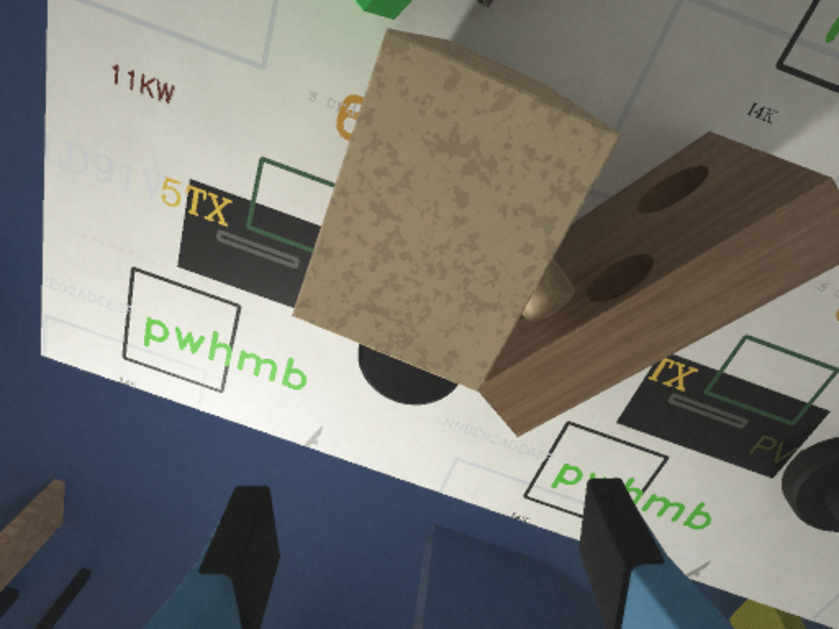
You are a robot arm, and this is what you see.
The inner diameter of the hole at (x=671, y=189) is 0.045 m.
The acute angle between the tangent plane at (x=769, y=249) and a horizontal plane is 0°.
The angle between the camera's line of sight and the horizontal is 63°.
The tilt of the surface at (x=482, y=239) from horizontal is 0°.
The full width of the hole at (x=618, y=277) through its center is 0.039 m.
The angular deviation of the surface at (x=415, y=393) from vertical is 88°.
